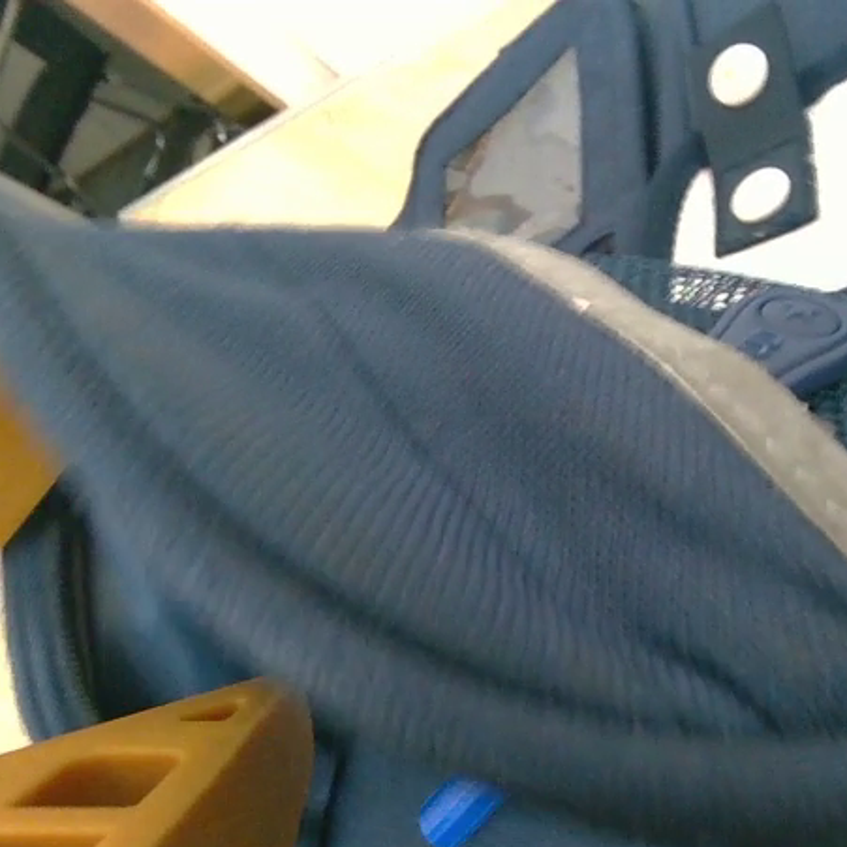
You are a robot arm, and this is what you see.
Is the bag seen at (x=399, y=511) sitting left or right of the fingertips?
left
